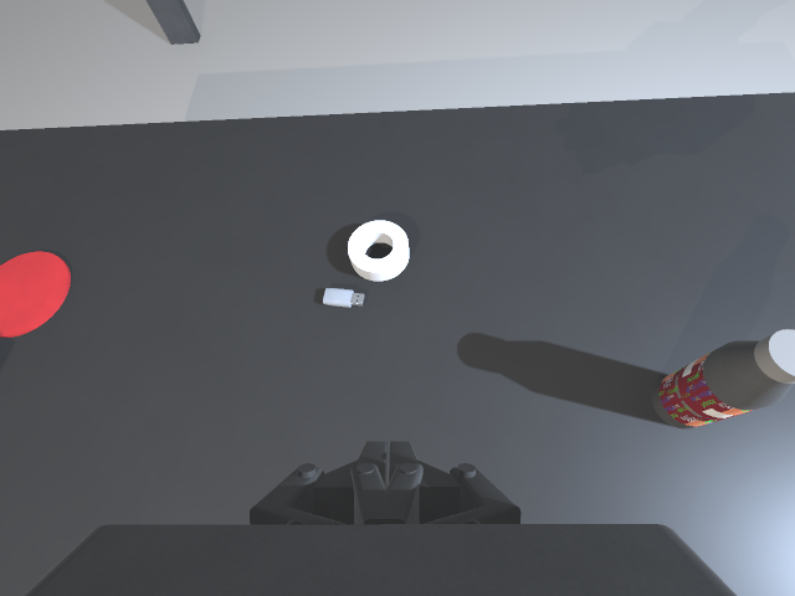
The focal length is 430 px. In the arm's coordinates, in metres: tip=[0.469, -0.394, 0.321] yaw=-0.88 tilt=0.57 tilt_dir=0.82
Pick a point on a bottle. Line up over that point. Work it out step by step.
Bottle: pixel (728, 381)
Going straight down, the gripper lands at: (416, 492)
Offset right in the image ≈ 0.209 m
Offset up in the image ≈ 0.065 m
Image right, in the arm's axes = (cos(yaw), sin(yaw)) = (cos(-0.88), sin(-0.88)) = (0.637, -0.771)
Image up, in the arm's axes = (-sin(yaw), cos(yaw)) = (0.771, 0.637)
Move = offset right × image right + offset up × image up = 0.209 × (0.637, -0.771) + 0.065 × (0.771, 0.637) = (0.183, -0.120) m
Target = tip + move = (0.469, -0.394) + (0.183, -0.120) = (0.652, -0.514) m
Length of the move = √(0.183² + (-0.120)²) = 0.219 m
Lined up before moving (within 0.02 m)? 0.219 ≥ 0.02, so no
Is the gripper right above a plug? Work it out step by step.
Plug: pixel (342, 297)
Going straight down, the gripper lands at: (416, 492)
Offset right in the image ≈ -0.072 m
Offset up in the image ≈ 0.179 m
Image right, in the arm's axes = (cos(yaw), sin(yaw)) = (cos(-0.88), sin(-0.88)) = (0.637, -0.771)
Image up, in the arm's axes = (-sin(yaw), cos(yaw)) = (0.771, 0.637)
Move = offset right × image right + offset up × image up = -0.072 × (0.637, -0.771) + 0.179 × (0.771, 0.637) = (0.092, 0.170) m
Target = tip + move = (0.469, -0.394) + (0.092, 0.170) = (0.561, -0.224) m
Length of the move = √(0.092² + 0.170²) = 0.193 m
Lined up (within 0.02 m)? 0.193 ≥ 0.02, so no
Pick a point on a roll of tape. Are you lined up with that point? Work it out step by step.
Roll of tape: pixel (373, 237)
Going straight down, the gripper lands at: (416, 492)
Offset right in the image ≈ -0.041 m
Offset up in the image ≈ 0.247 m
Image right, in the arm's axes = (cos(yaw), sin(yaw)) = (cos(-0.88), sin(-0.88)) = (0.637, -0.771)
Image up, in the arm's axes = (-sin(yaw), cos(yaw)) = (0.771, 0.637)
Move = offset right × image right + offset up × image up = -0.041 × (0.637, -0.771) + 0.247 × (0.771, 0.637) = (0.164, 0.189) m
Target = tip + move = (0.469, -0.394) + (0.164, 0.189) = (0.633, -0.205) m
Length of the move = √(0.164² + 0.189²) = 0.250 m
Lined up (within 0.02 m)? 0.250 ≥ 0.02, so no
